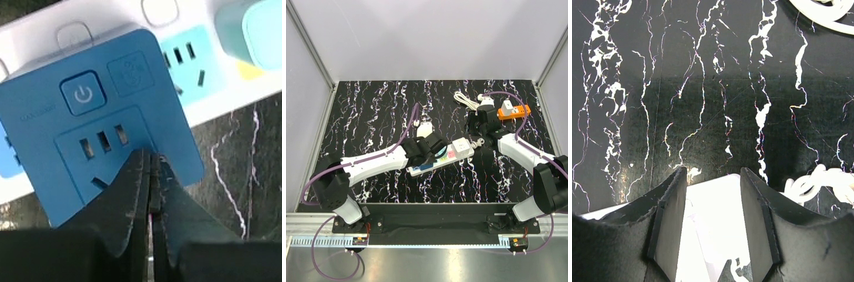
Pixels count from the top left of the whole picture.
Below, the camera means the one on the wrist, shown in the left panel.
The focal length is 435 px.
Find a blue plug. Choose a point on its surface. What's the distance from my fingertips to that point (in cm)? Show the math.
Where the fingertips would meet: at (151, 167), depth ≈ 14.9 cm
Blue plug: at (91, 118), depth ≈ 14.4 cm
Forward = object depth − fingertip depth = 14.4 − 14.9 = -0.5 cm
Right of the fingertips ≈ -2.0 cm
Down from the fingertips ≈ -1.7 cm
Distance = √(forward² + right² + down²) = √((-0.5)² + (-2.0)² + (-1.7)²) = 2.7 cm
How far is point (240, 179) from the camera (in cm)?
25.5
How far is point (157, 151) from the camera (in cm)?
14.9
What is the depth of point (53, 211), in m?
0.15
